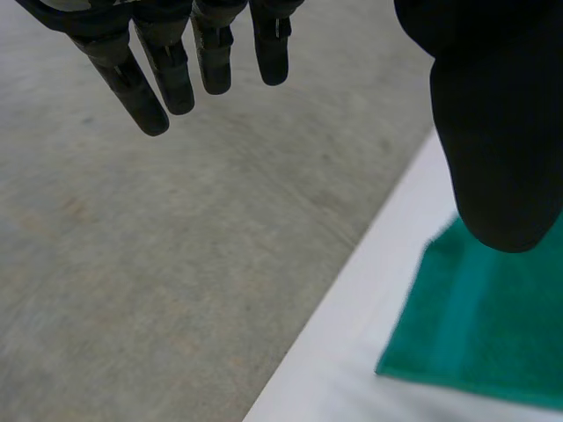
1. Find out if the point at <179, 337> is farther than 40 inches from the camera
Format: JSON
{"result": false}
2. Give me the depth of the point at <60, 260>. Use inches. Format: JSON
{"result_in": 17.8}
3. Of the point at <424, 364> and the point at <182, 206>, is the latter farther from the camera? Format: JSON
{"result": true}
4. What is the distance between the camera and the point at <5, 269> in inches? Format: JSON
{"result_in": 17.2}
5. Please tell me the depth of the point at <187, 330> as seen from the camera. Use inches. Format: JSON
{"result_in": 19.6}
